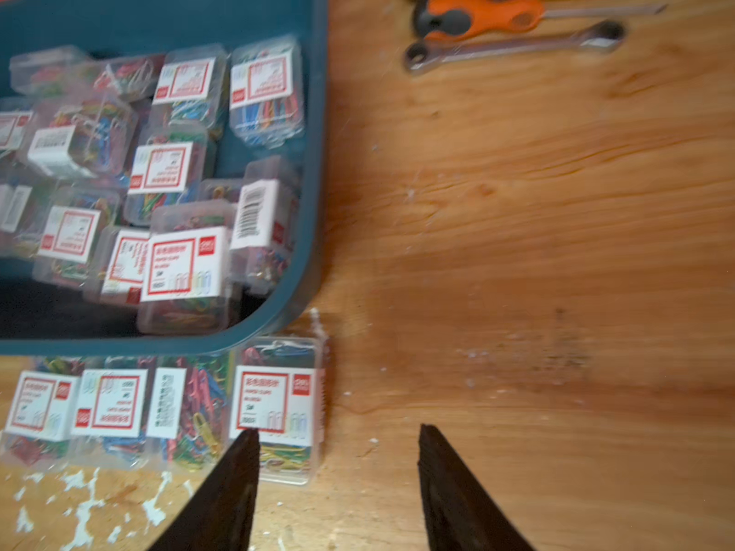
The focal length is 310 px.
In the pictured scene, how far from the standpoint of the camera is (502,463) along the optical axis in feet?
0.553

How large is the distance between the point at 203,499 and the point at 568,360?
0.592 ft

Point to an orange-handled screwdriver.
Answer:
(481, 16)

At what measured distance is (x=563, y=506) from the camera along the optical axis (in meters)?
0.162

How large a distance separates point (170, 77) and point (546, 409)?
0.332 metres

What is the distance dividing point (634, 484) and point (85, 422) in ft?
0.989

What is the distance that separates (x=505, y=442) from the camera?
0.560 feet

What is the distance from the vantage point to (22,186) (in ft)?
0.747

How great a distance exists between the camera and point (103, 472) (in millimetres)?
195

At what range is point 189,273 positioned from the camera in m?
0.159

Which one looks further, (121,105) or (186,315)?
(121,105)

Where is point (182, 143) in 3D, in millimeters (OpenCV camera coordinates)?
(-132, -88, 208)

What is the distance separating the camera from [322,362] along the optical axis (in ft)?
0.576

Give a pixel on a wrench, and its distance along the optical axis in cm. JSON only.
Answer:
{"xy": [516, 45], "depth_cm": 22.0}

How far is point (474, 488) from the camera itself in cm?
7.5

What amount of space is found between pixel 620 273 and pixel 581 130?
3.44 inches

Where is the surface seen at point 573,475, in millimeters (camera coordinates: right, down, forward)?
(101, 92, 164)

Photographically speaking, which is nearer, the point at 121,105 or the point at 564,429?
the point at 564,429

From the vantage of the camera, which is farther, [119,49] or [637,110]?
[119,49]
